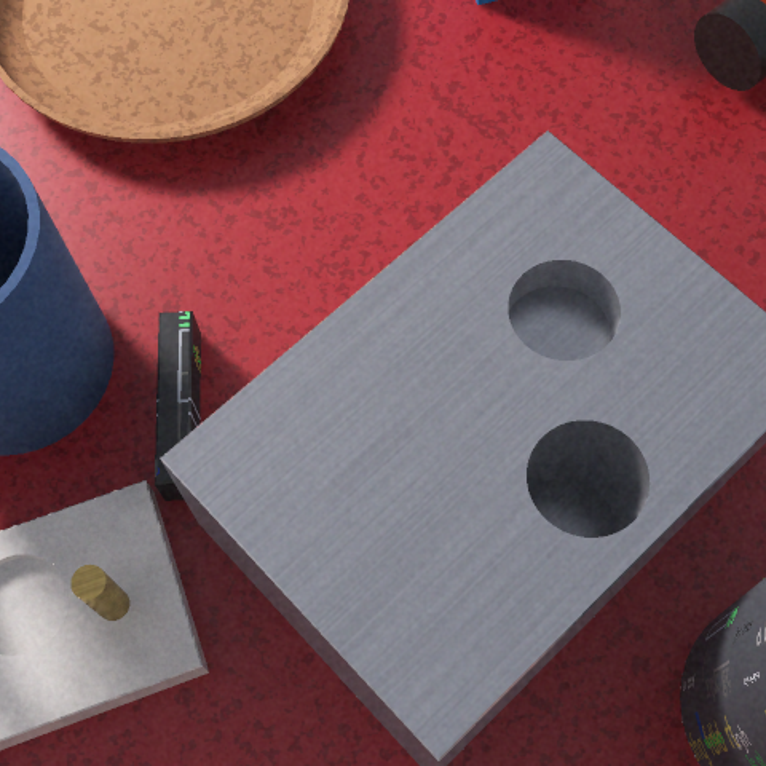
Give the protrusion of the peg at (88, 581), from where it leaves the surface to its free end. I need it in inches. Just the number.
1.2
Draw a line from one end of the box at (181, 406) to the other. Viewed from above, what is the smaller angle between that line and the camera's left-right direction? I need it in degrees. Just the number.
87
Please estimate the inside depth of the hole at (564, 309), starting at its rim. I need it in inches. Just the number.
0.6
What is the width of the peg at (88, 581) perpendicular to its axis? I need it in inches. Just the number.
0.4
